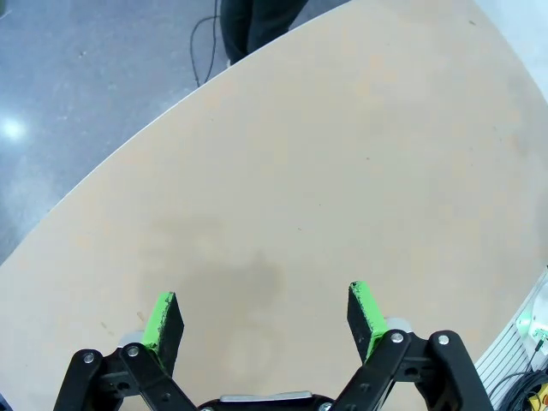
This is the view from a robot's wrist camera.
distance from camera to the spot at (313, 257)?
0.380 meters.
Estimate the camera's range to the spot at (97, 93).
1.266 meters from the camera.
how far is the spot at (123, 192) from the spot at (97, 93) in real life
It comes to 1.296 meters.
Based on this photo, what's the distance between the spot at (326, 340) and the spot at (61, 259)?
About 0.375 meters, straight-line.
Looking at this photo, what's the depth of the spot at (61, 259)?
Approximately 0.347 meters.
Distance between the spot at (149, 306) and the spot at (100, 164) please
My estimate is 0.195 meters.
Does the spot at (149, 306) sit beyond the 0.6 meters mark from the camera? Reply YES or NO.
NO
